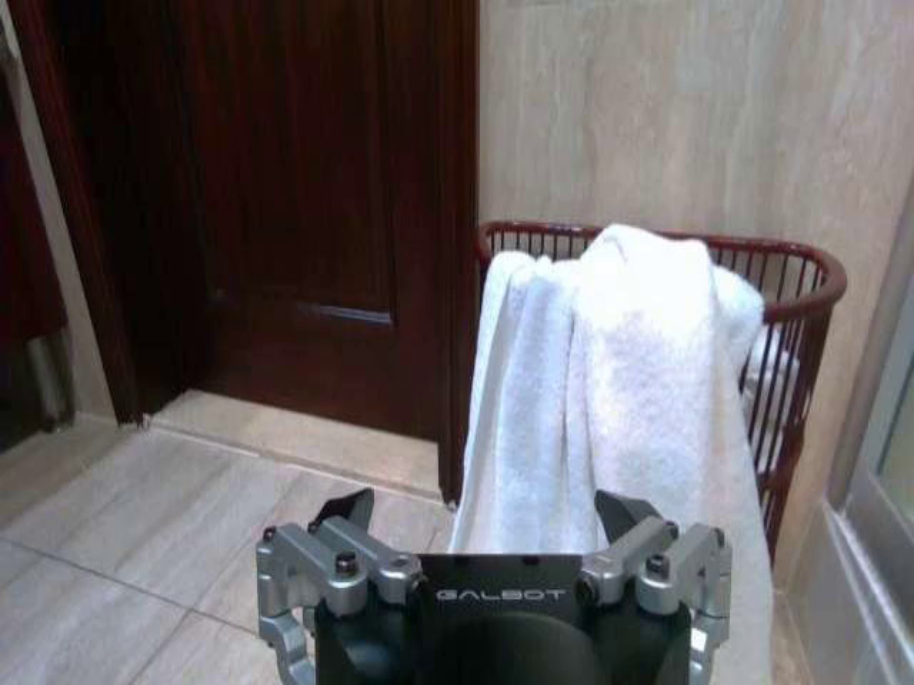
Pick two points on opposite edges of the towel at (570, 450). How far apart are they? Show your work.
True size ~ 24.6 cm
Endpoints: (465, 447), (749, 457)
Size in the image = sqrt((749 - 465)**2 + (457 - 447)**2) = 284 px
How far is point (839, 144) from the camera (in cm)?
50.0
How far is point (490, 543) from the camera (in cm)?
46.2
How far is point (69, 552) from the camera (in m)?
0.743
